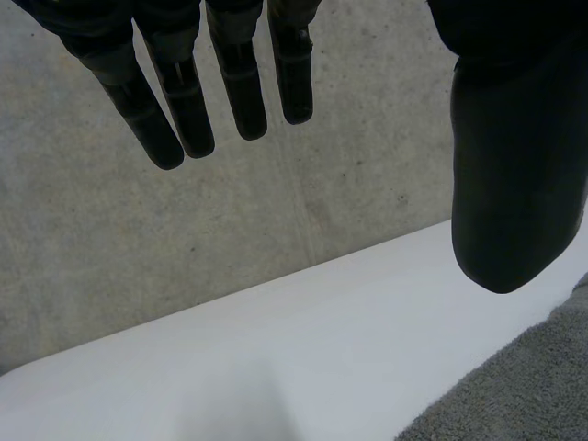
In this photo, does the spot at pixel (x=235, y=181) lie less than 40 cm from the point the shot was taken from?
No
